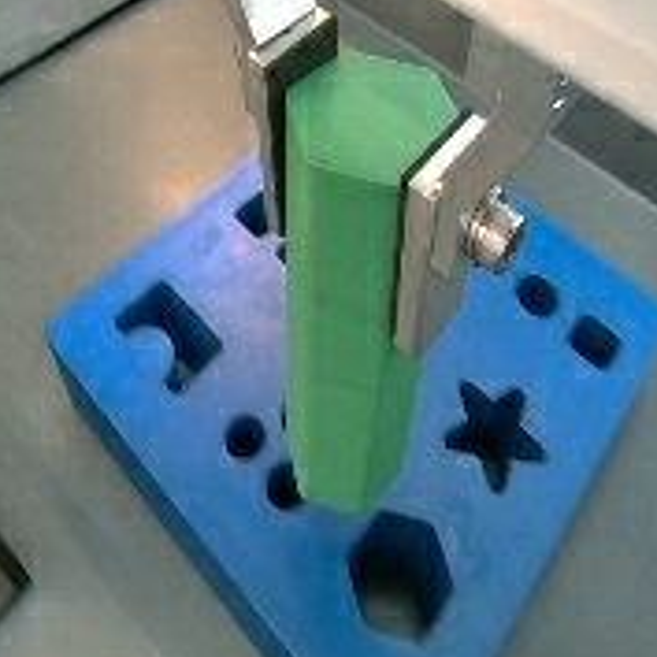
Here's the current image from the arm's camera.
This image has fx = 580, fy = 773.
Relative to the camera, the spot at pixel (x=558, y=584) sits at a depth of 28 centimeters.
The camera's distance to the spot at pixel (x=450, y=506) is greater than its distance to the spot at pixel (x=439, y=194) by 13 centimeters.
Subtracting the depth of the spot at pixel (x=283, y=120) from that of the spot at pixel (x=172, y=116) gives 31 centimeters.
